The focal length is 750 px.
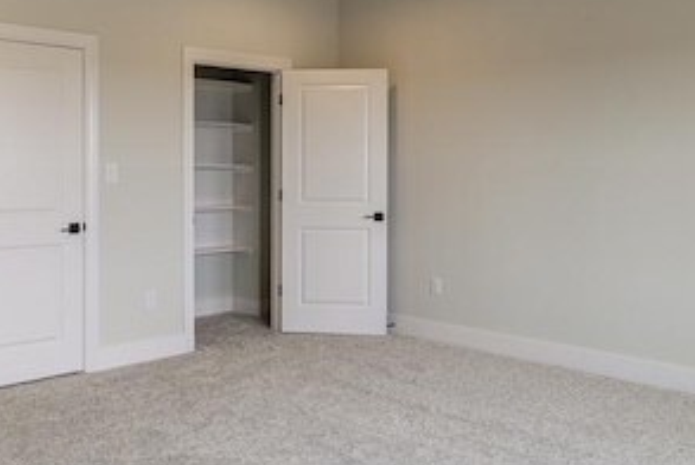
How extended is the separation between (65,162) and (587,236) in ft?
10.8

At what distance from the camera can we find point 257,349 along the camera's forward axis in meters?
5.32

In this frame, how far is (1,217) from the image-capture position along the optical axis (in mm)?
4328

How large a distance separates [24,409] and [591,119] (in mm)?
3735

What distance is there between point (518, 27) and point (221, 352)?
3012mm

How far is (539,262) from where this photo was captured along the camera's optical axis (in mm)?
5091

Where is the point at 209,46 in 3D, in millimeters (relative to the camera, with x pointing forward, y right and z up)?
(5267, -983, 1330)

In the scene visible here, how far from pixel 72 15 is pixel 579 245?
3508 mm

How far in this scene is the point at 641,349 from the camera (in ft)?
15.3

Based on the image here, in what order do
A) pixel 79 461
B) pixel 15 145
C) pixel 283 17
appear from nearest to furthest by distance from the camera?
pixel 79 461 → pixel 15 145 → pixel 283 17

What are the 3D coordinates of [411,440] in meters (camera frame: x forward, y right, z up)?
(3.64, 0.30, -0.97)

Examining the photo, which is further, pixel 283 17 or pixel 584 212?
pixel 283 17

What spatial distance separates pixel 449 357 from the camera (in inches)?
203

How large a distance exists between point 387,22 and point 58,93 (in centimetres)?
262

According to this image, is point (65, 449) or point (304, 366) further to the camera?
point (304, 366)

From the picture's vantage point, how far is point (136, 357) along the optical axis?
4971mm

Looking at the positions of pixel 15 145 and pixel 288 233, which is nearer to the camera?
pixel 15 145

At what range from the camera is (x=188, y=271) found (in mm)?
5246

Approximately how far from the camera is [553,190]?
5003 millimetres

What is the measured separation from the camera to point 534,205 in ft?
16.7

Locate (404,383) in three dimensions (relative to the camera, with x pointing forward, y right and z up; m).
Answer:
(4.56, 0.33, -0.89)

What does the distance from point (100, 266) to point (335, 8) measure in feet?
9.54

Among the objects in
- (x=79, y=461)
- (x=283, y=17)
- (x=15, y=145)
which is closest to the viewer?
(x=79, y=461)
